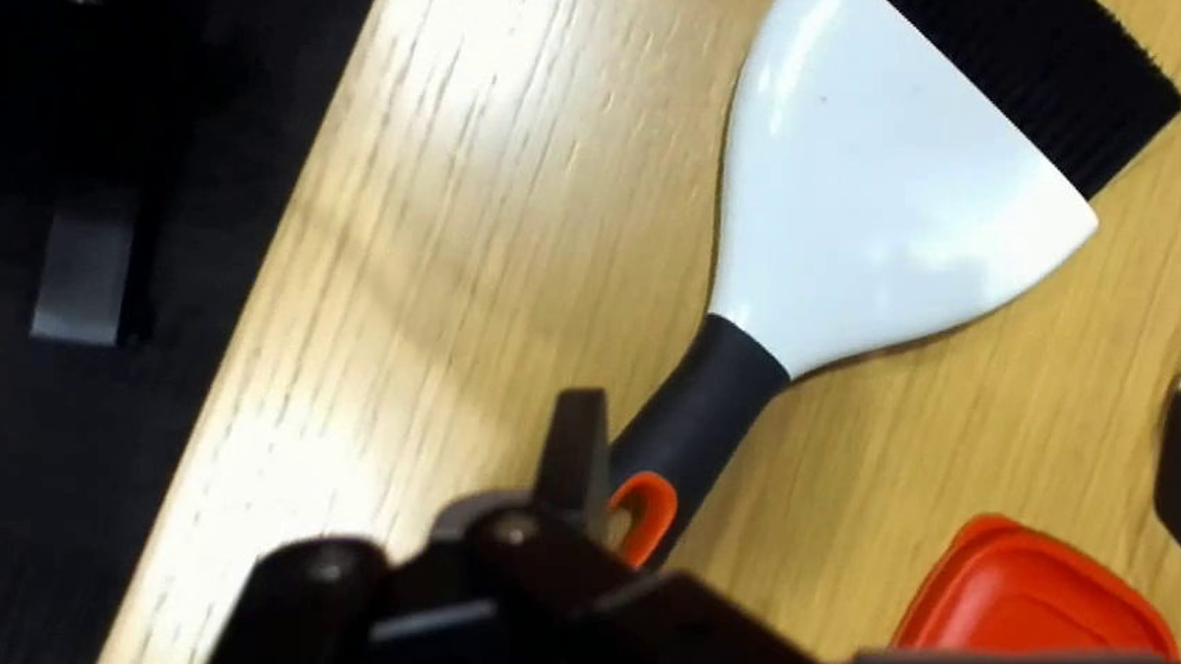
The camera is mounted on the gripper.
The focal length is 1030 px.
- How wide does the black handle measure? No need to be exact. Use a full sentence.
- The black handle has a width of 0.03 m.
- Straight-line distance, the red lid at (1020,597) to the black handle at (677,443)? No need to be exact. Use a full sentence.
- Going straight from the red lid at (1020,597) to the black handle at (677,443) covers 0.15 m.
- Measure longest side of the black handle. No need to be exact. Use a full sentence.
- End to end, the black handle spans about 0.07 m.
